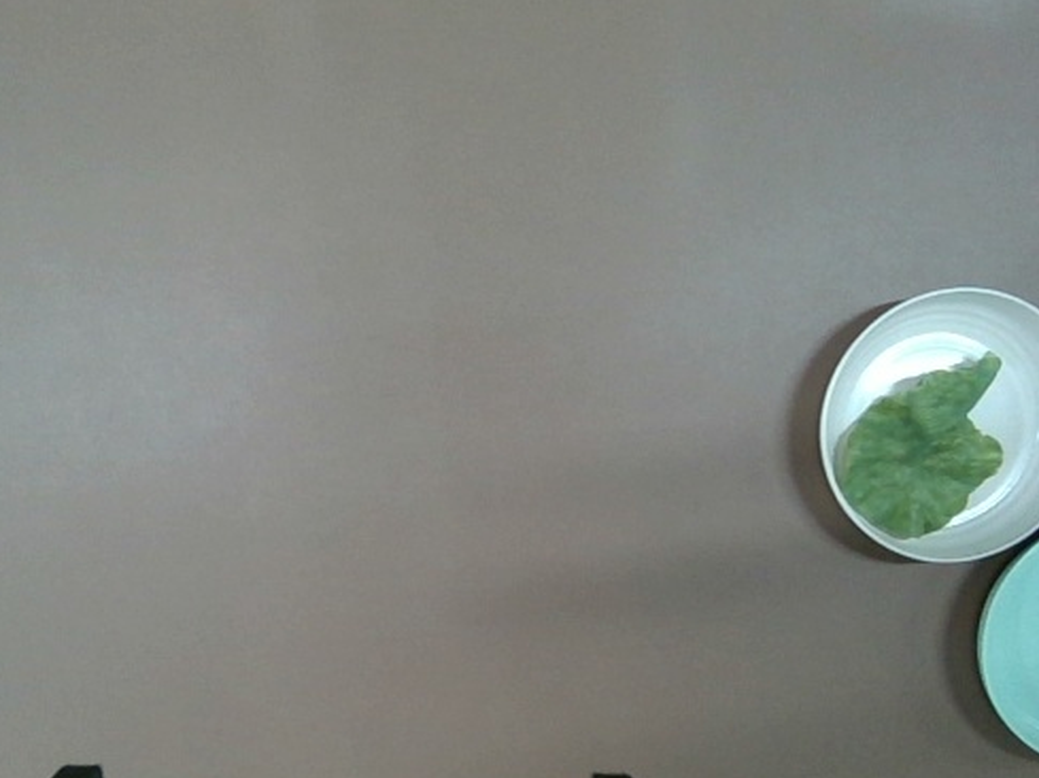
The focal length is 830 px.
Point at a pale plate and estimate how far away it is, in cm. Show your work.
Pixel: (948, 328)
Endpoints: (946, 290), (946, 562)
Span in pixels = 562 - 290 = 272 px
Actual span ≈ 19.9 cm
Distance = focal length × actual span / span in pixels = 830 × 19.9 / 272 = 60.7 cm
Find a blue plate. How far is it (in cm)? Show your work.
Pixel: (1027, 615)
Endpoints: (1025, 551), (1025, 742)
Span in pixels = 742 - 551 = 191 px
Actual span ≈ 14.7 cm
Distance = focal length × actual span / span in pixels = 830 × 14.7 / 191 = 63.9 cm
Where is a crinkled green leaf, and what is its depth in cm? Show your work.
Pixel: (914, 460)
Endpoints: (903, 391), (964, 508)
Span in pixels = √((964 - 903)² + (508 - 391)²) = 132 px
Actual span ≈ 10.2 cm
Distance = focal length × actual span / span in pixels = 830 × 10.2 / 132 = 64.1 cm
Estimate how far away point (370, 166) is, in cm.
59.1
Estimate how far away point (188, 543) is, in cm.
61.9
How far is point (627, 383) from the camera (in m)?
0.610
